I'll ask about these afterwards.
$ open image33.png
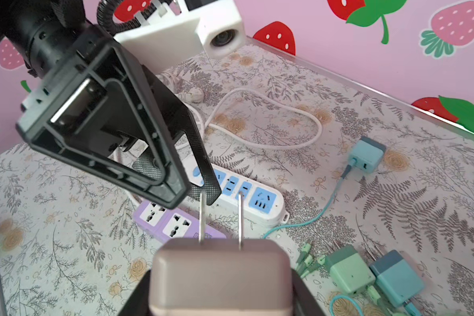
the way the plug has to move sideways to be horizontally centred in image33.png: left.
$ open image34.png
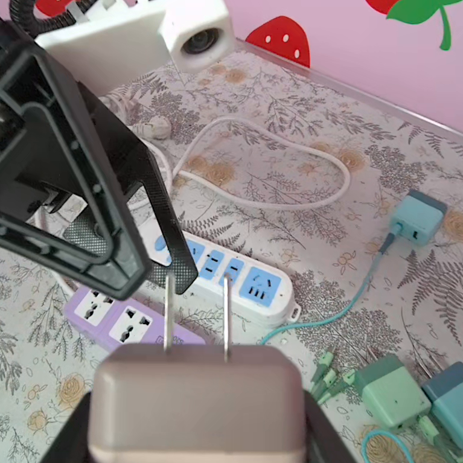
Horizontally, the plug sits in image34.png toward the right.
